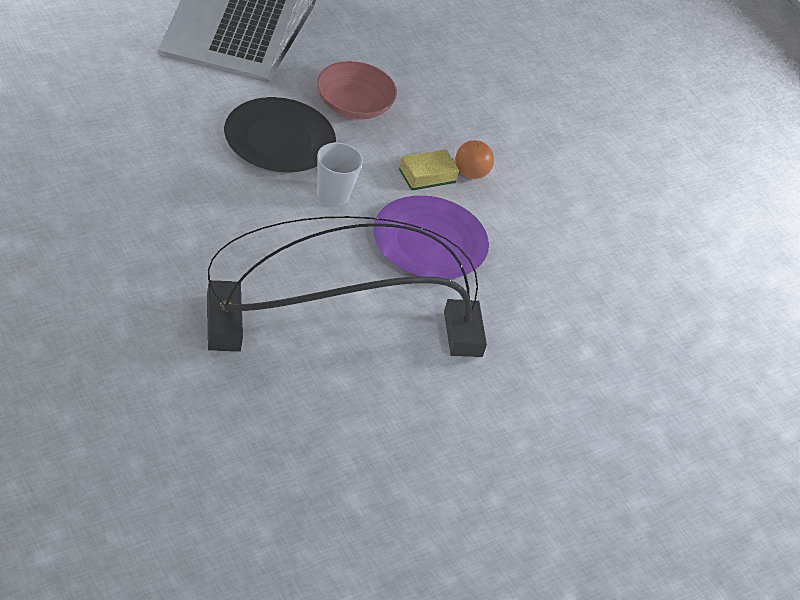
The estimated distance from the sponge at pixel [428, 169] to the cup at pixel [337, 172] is 0.22 m.
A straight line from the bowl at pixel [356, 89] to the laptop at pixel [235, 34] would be 0.28 m long.
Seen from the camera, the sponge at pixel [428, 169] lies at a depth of 3.23 m.
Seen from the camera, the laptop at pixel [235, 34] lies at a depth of 3.44 m.
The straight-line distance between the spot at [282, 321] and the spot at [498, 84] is 0.85 m.
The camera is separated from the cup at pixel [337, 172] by 3.08 m.
